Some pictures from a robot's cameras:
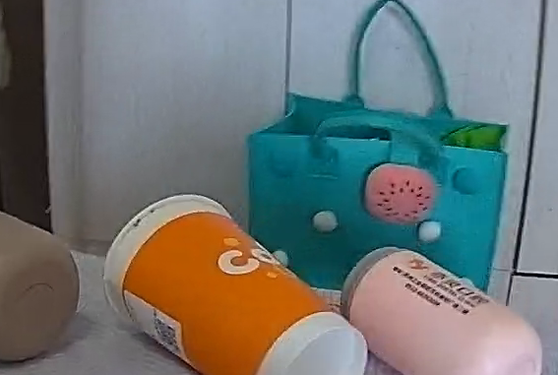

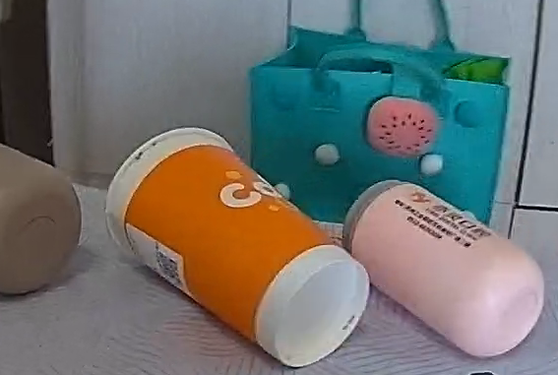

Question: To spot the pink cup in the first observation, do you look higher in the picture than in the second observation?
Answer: no

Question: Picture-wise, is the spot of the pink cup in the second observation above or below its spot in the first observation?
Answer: above

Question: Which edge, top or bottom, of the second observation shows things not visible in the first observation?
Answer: bottom

